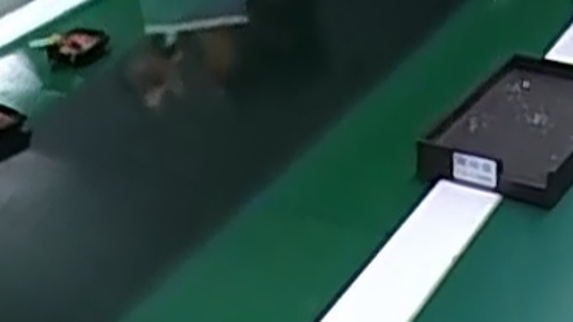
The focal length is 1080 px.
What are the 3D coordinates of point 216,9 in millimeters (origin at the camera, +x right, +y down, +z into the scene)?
(-79, -175, 1260)

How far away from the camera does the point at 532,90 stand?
70.1 centimetres

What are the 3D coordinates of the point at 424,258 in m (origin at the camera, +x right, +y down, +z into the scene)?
(0.083, 0.059, 0.646)

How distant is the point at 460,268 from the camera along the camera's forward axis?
0.561 metres

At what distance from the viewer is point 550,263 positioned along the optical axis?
55.5 cm

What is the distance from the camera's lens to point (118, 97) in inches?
60.24

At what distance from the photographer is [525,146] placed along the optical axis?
2.098ft

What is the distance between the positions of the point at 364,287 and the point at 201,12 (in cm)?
67.8

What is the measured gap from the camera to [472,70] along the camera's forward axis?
131.4 centimetres

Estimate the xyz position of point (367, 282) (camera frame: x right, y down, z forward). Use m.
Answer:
(0.050, 0.075, 0.657)

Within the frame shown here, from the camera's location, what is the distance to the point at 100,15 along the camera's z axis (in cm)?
142.2

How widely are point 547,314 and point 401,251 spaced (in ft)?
0.455

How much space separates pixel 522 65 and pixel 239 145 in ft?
3.312

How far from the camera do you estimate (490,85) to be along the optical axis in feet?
2.298

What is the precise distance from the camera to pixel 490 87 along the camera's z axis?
699mm

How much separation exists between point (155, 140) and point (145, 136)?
0.017 meters

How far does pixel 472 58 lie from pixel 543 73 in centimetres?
61.9

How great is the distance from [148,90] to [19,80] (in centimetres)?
73.7
